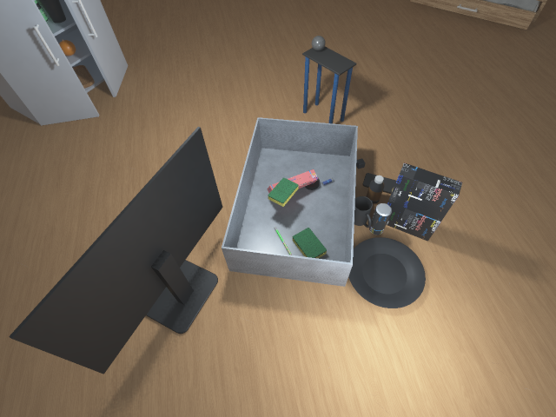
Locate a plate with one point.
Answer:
(387, 273)

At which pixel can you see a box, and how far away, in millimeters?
(420, 201), 1111 millimeters

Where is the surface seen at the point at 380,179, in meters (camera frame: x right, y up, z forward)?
(0.372, 0.106, 1.259)

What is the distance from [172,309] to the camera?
44.15 inches

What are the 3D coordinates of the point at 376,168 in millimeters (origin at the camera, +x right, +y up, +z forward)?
(414, 170, 1451)

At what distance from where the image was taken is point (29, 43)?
1.357m

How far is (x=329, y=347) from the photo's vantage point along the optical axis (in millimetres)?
1051

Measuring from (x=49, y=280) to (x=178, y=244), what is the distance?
0.563m

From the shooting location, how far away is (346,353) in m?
1.041

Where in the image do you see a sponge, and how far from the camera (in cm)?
(283, 191), 124.7 cm

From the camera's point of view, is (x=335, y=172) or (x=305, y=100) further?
(x=305, y=100)

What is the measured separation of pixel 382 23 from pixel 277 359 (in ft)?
6.597

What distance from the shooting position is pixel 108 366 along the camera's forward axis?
2.964ft

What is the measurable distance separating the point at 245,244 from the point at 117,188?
61.0cm

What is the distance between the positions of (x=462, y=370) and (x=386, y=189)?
668 mm

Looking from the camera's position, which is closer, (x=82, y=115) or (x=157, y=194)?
(x=157, y=194)

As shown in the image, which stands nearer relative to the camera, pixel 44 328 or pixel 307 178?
pixel 44 328

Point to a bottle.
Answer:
[375,189]

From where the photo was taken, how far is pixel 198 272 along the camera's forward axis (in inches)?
46.99

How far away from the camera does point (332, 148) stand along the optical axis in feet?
4.820

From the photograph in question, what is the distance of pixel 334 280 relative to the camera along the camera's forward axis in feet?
3.705
